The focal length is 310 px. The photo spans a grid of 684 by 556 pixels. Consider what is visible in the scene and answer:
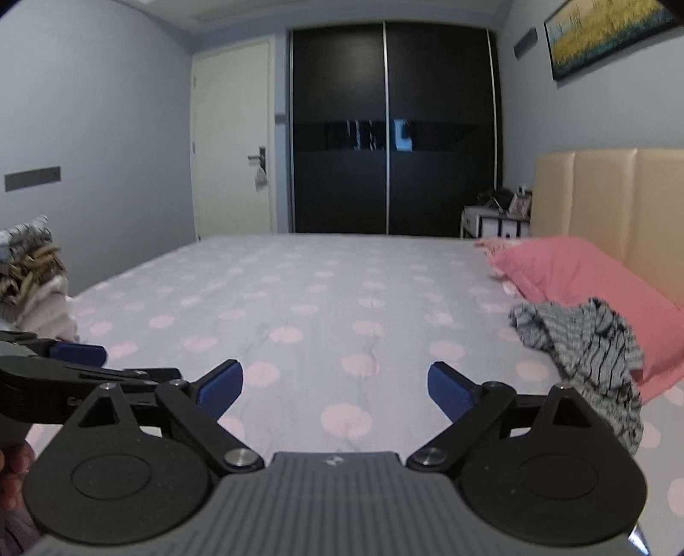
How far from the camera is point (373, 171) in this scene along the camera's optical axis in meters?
2.429

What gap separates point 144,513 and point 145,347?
67.8cm

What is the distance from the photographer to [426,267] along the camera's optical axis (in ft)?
3.711

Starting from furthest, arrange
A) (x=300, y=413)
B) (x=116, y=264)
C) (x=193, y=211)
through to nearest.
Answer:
(x=193, y=211), (x=116, y=264), (x=300, y=413)

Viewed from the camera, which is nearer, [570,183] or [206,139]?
[570,183]

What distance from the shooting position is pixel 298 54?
2.196m

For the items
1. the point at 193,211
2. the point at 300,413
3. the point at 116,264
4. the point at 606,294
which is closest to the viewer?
the point at 300,413

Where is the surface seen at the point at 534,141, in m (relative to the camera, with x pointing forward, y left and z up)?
(1.597, -1.269, 0.921)

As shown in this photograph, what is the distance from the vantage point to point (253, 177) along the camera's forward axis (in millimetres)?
2567

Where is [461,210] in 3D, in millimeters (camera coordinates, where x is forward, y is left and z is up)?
(2375, -1013, 612)

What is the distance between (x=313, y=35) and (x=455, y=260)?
232.3 cm

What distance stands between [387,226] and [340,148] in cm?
73.8

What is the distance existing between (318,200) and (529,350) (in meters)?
2.244

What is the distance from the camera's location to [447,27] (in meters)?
1.904

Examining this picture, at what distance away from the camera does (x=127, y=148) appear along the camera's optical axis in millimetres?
1789

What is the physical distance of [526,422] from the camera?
7.5cm

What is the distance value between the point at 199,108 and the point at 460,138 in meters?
2.285

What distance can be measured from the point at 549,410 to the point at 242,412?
0.436 meters

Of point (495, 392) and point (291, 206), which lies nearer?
point (495, 392)

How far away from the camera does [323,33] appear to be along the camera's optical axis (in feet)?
6.884

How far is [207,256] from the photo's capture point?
1.356 m

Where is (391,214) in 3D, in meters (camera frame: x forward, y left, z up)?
(2.500, -0.456, 0.582)

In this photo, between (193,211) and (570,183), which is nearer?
(570,183)
